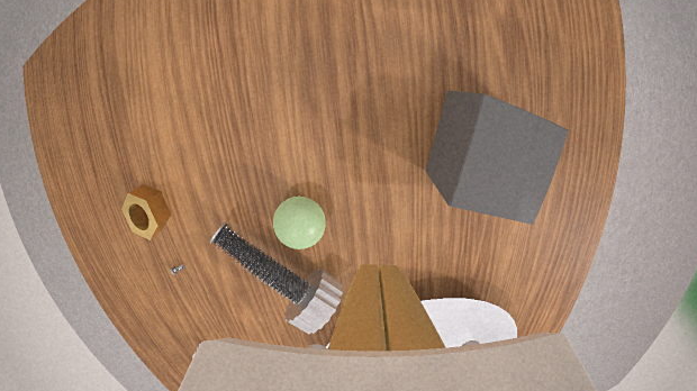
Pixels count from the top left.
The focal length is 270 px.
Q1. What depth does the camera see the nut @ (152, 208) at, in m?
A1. Roughly 0.179m from the viewpoint.

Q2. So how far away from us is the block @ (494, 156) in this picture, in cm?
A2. It's 11.2cm away.

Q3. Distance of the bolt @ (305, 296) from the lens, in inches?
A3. 7.2in from the camera.

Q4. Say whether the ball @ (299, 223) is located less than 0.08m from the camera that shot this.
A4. nope

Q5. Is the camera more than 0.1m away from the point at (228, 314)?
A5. yep

